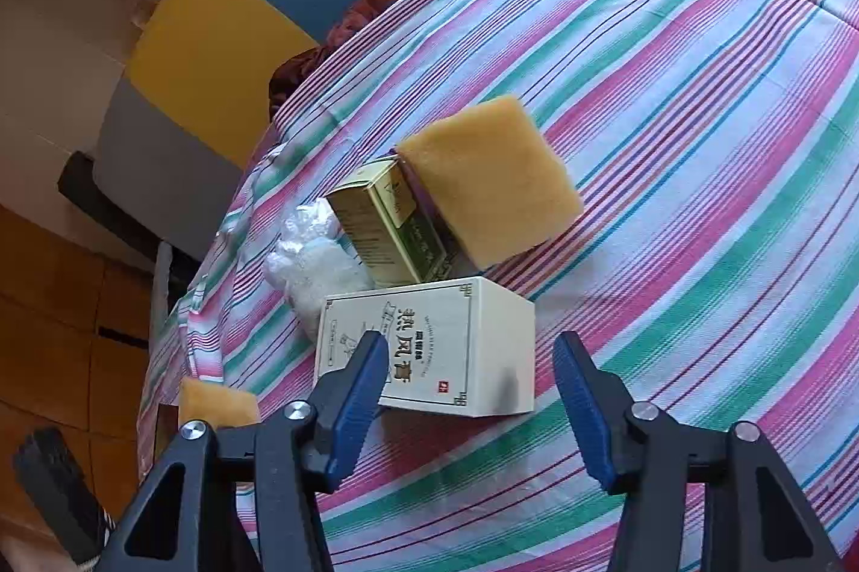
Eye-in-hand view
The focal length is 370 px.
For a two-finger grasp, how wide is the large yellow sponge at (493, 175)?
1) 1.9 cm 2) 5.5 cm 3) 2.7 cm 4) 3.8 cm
2
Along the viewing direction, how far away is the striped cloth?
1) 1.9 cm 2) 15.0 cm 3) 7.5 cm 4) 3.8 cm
2
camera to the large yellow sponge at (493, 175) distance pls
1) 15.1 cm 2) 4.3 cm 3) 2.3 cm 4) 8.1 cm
1
